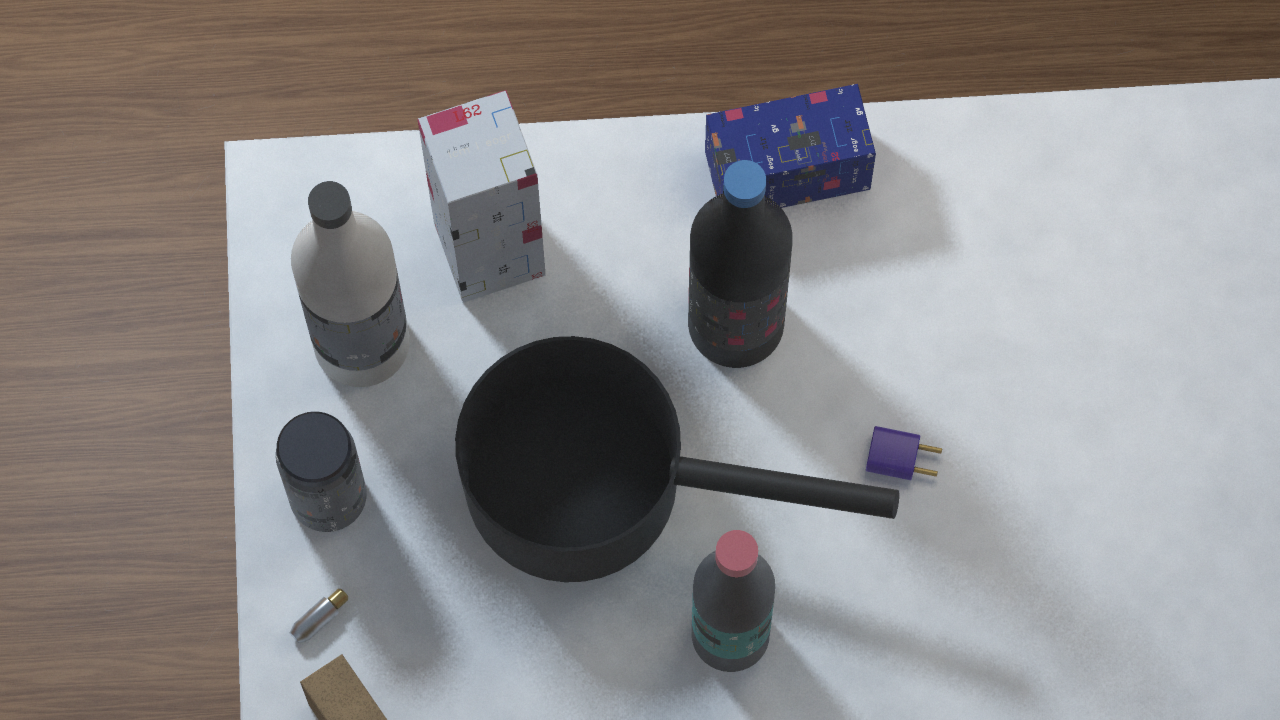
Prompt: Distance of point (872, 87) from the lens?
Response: About 3.93m

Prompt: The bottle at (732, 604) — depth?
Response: About 2.61m

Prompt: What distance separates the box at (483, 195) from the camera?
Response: About 2.67m

